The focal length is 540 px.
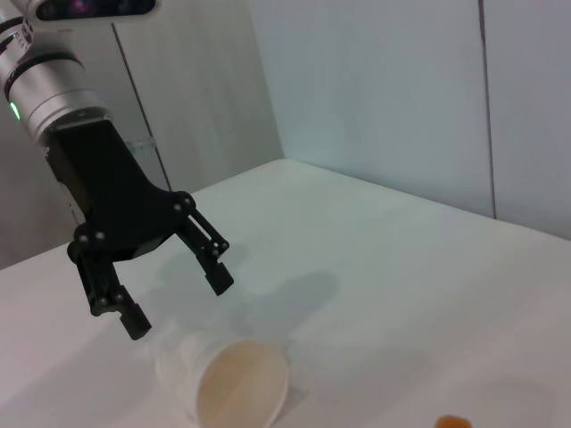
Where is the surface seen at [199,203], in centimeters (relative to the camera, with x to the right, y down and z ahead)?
(-13.7, -1.8, 80.4)

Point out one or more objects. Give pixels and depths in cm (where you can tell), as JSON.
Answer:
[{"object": "pale paper cup", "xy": [234, 384]}, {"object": "white table", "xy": [375, 267], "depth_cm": 54.7}, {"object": "orange stain", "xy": [457, 421]}]

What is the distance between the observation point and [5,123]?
6.808 ft

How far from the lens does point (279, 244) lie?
2.075 feet

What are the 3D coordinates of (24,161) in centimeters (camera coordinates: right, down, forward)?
(-104.7, -21.1, 214.1)

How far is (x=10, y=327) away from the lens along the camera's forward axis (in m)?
0.576

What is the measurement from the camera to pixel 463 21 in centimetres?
54.1

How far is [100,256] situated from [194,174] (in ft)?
5.850

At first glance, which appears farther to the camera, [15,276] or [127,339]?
[15,276]

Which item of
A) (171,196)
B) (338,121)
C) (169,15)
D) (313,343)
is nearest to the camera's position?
(171,196)

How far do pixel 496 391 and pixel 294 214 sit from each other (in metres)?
0.379

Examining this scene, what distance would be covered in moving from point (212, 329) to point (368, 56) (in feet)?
1.261

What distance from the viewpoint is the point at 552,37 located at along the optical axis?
1.552ft

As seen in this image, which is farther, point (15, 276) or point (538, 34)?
point (15, 276)

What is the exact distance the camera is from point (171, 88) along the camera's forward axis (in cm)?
194.5

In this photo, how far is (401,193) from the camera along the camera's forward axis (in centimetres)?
69.9

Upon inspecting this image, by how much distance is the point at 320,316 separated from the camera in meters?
0.488

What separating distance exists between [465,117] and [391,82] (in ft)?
0.363
